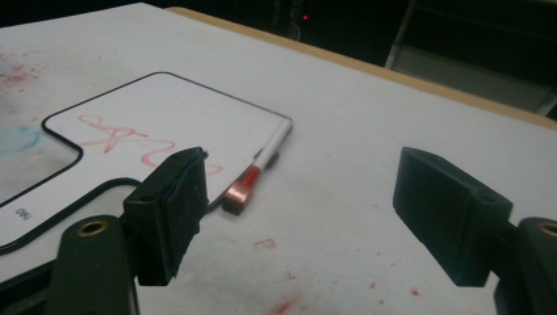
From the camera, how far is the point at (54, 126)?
Approx. 26.6 centimetres
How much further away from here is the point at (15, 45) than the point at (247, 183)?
Approx. 16.6 centimetres
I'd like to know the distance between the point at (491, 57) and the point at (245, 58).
Approx. 145.1 centimetres
